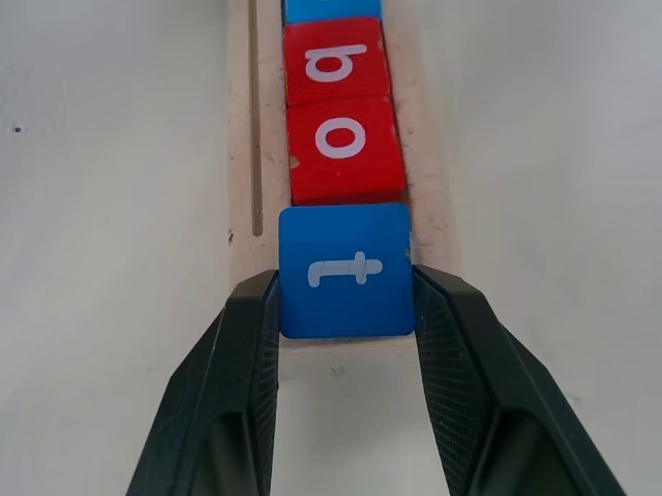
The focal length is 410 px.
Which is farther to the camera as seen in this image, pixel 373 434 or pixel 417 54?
pixel 417 54

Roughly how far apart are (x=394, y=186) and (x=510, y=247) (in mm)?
41

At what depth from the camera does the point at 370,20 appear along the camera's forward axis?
118mm

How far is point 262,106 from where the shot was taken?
0.397 feet

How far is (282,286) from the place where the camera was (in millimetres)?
94

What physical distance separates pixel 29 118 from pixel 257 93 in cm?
9.9

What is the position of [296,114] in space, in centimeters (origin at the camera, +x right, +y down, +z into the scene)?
(-0.8, -3.6, 11.1)

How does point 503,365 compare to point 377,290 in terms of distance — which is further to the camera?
point 377,290

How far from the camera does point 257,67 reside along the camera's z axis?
125mm

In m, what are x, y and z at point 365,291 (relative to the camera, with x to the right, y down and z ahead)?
(0.009, 0.010, 0.092)

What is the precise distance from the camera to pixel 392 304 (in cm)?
9.1

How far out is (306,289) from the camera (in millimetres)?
93

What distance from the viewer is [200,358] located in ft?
0.218

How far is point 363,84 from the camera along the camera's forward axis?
0.112m

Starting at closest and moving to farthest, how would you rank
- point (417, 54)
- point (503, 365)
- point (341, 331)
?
1. point (503, 365)
2. point (341, 331)
3. point (417, 54)

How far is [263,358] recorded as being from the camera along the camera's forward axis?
66 mm

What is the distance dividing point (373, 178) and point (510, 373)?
2.34 inches

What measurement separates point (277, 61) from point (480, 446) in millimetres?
114

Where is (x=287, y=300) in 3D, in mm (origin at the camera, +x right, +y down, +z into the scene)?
(-9, 12, 93)

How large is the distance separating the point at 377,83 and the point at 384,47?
0.069ft

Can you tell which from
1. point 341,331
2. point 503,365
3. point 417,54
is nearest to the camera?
point 503,365

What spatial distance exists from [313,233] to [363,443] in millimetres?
49

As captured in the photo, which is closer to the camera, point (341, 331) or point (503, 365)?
point (503, 365)
